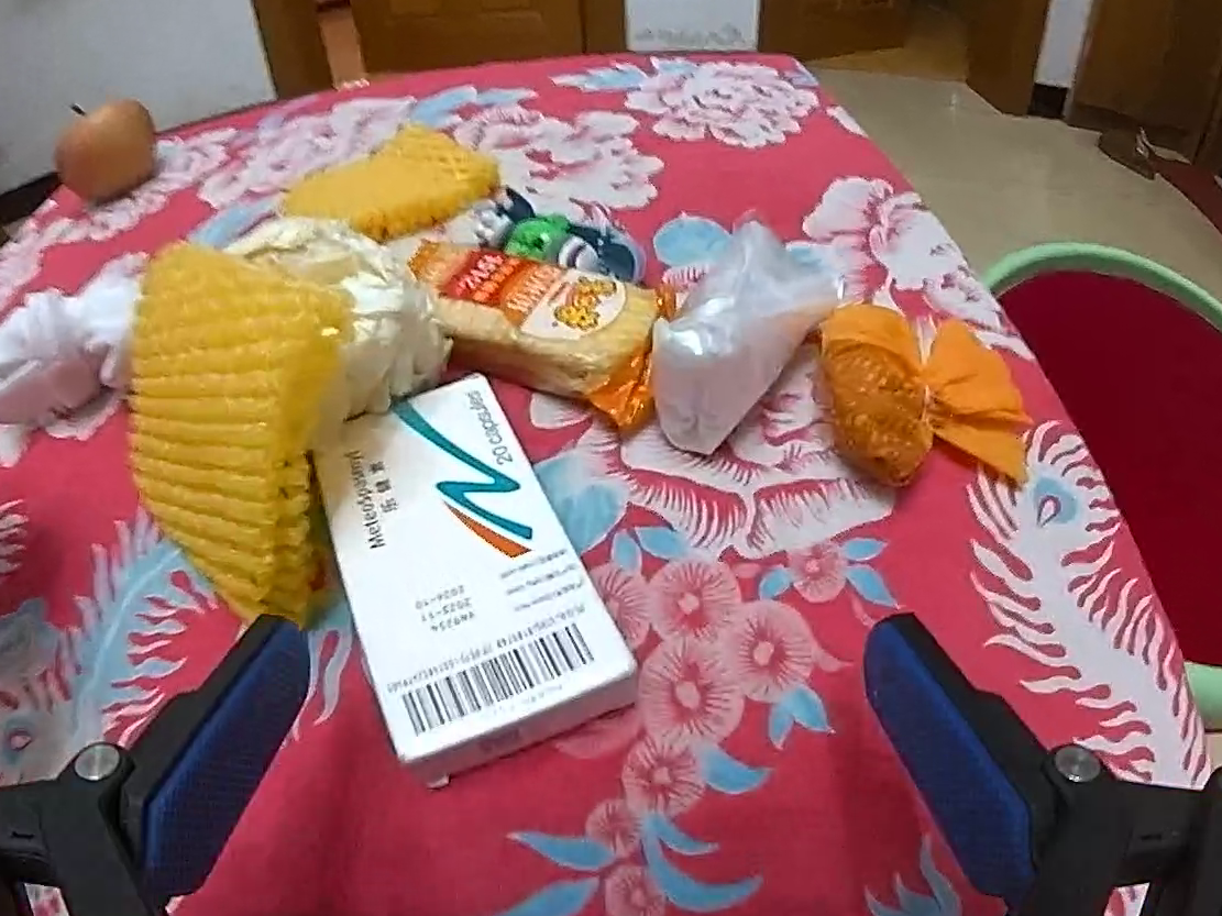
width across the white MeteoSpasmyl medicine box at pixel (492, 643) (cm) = 4.8
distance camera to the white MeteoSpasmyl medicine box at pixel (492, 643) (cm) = 12.6
